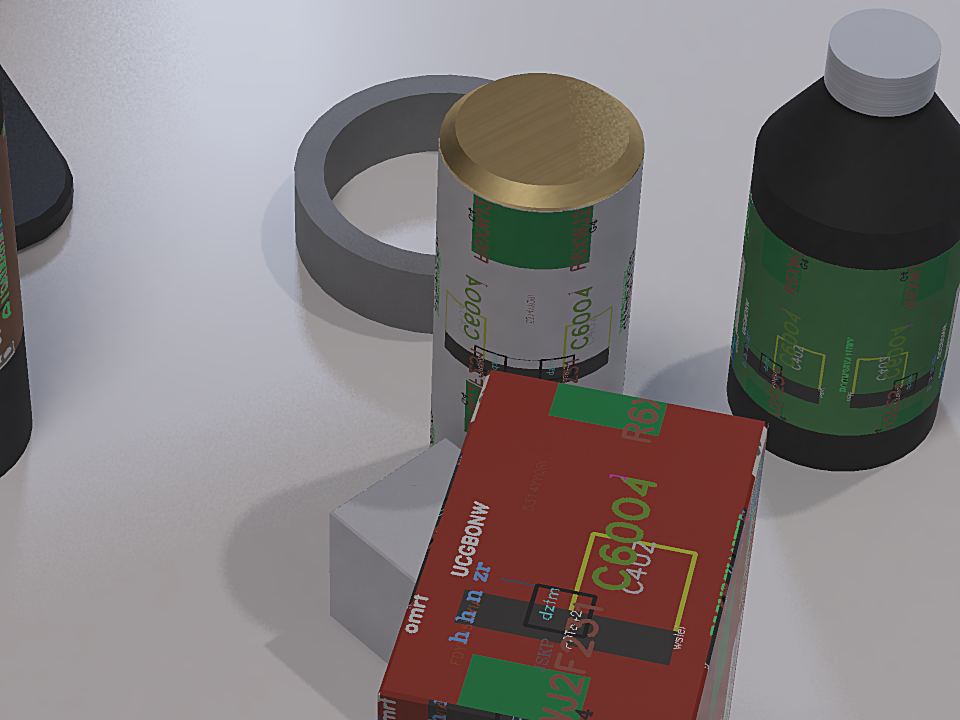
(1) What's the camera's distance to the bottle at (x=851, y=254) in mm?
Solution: 864
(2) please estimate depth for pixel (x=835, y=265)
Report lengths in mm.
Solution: 868
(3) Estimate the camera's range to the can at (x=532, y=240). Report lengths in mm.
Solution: 812
